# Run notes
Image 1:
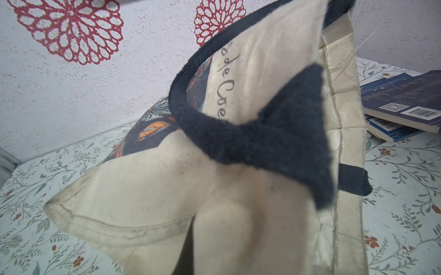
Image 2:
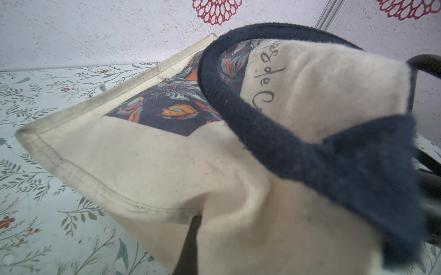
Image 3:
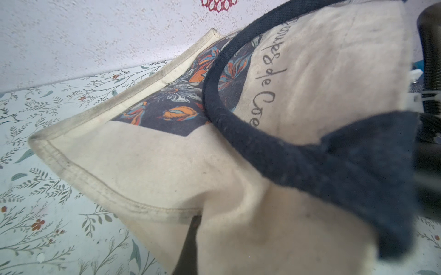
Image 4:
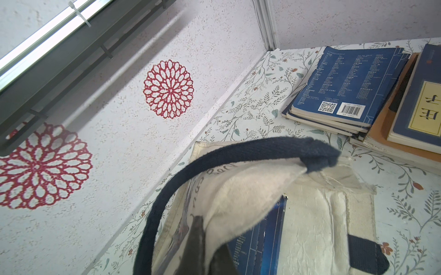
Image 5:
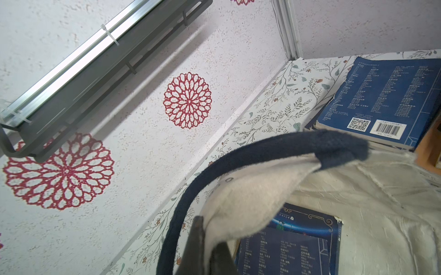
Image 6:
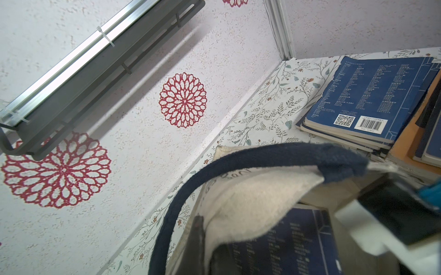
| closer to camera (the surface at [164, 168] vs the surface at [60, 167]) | The surface at [60, 167]. |
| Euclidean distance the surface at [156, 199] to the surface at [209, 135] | 0.29 m. |
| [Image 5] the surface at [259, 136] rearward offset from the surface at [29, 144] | 0.22 m. |
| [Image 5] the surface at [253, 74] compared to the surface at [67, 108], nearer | The surface at [67, 108]. |
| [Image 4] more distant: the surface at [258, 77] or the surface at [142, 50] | The surface at [258, 77]. |
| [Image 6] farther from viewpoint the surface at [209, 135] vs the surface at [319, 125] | The surface at [209, 135]. |
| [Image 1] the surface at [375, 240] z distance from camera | 0.19 m. |
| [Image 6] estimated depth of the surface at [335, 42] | 0.53 m. |
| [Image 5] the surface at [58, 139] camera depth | 0.29 m. |
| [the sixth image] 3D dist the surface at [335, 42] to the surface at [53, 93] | 0.82 m. |
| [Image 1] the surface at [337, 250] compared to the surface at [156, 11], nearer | The surface at [337, 250]. |
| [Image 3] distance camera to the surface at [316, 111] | 0.07 m. |
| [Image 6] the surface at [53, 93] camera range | 0.33 m. |
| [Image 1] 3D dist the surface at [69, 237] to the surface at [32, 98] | 0.38 m. |
